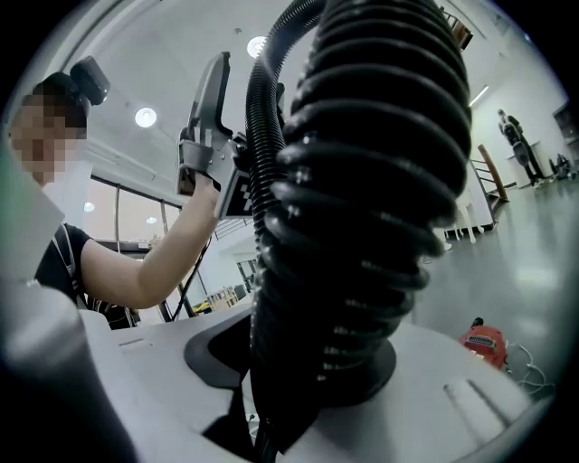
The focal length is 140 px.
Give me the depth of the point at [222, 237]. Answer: 6077mm
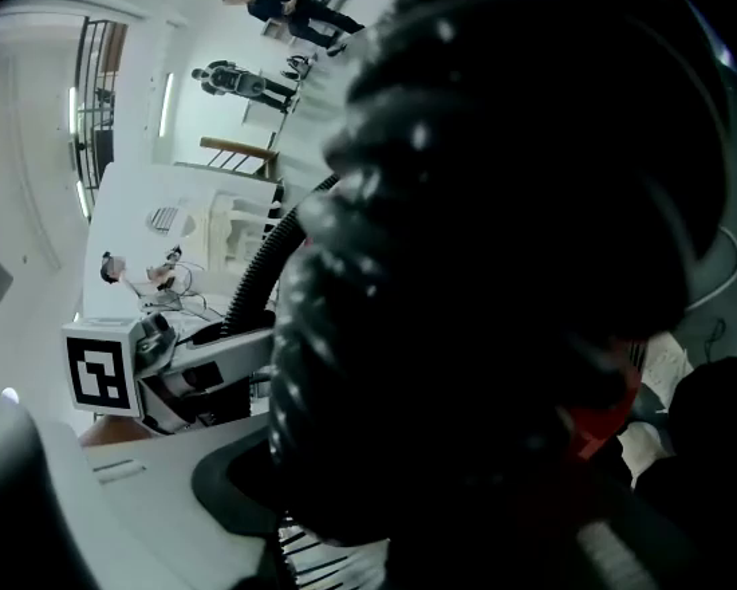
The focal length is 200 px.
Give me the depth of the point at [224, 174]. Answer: 1792mm
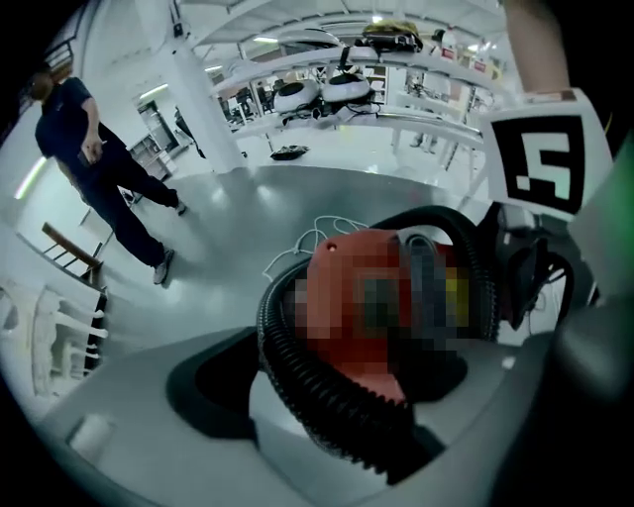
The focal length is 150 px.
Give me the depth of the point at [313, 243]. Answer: 728mm
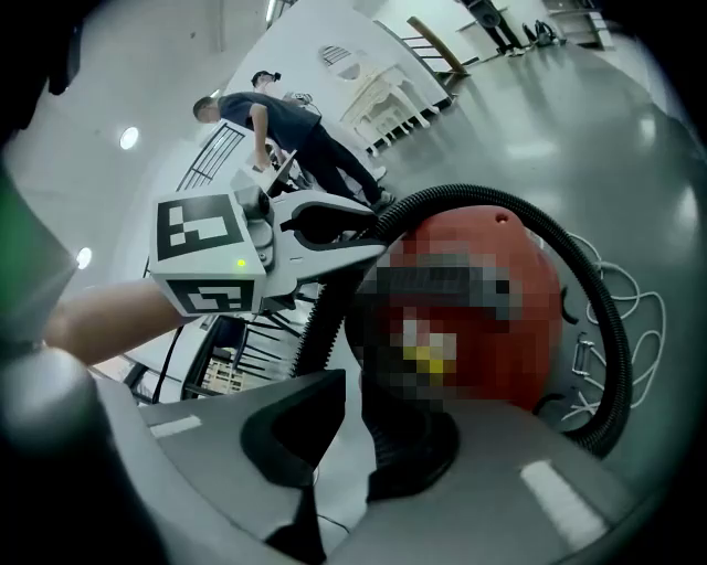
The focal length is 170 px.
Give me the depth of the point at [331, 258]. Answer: 145mm
